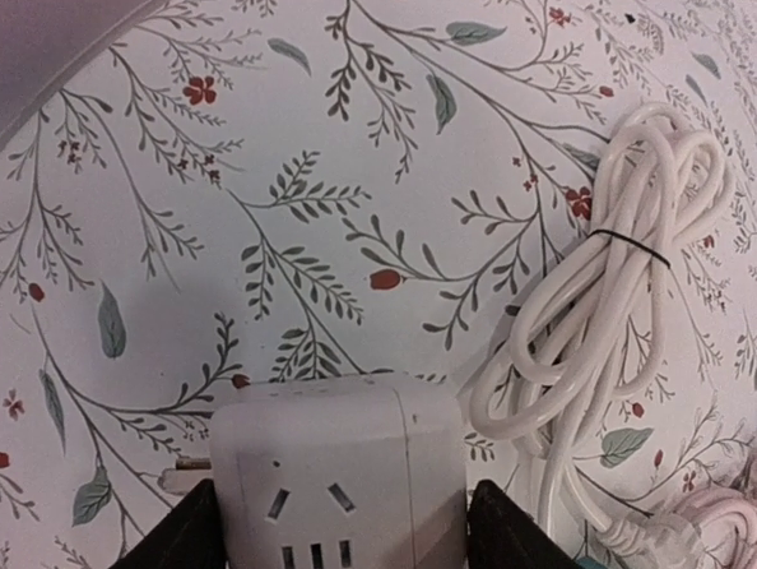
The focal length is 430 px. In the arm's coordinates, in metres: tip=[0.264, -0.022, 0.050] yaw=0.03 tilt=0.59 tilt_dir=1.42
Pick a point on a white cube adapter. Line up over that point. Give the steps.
White cube adapter: at (338, 473)
Spot straight below the gripper: (346, 506)
Error right in the picture ~ -0.004 m
Error up in the picture ~ 0.013 m
Picture right, in the arm's axes = (cos(yaw), sin(yaw)) = (cos(0.03), sin(0.03)) = (1.000, 0.030)
Picture up, in the arm's axes = (-sin(yaw), cos(yaw)) = (-0.030, 1.000)
Move = error right * picture right + error up * picture up = -0.004 * (1.000, 0.030) + 0.013 * (-0.030, 1.000) = (-0.004, 0.013) m
Goal = tip + move = (0.264, -0.022) + (-0.004, 0.013) = (0.260, -0.009) m
Distance to move = sqrt((-0.004)**2 + 0.013**2) = 0.014 m
Lined up before the move (within 0.02 m)? 0.014 < 0.02, so yes
